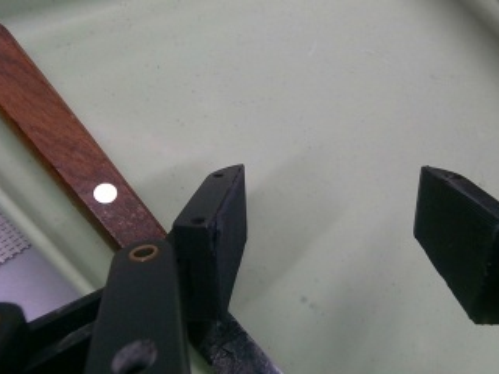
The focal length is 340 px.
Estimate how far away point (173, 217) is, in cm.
10.9
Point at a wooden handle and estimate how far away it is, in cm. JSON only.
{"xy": [67, 147], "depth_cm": 9.3}
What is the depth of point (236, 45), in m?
0.149
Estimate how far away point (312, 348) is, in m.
0.112
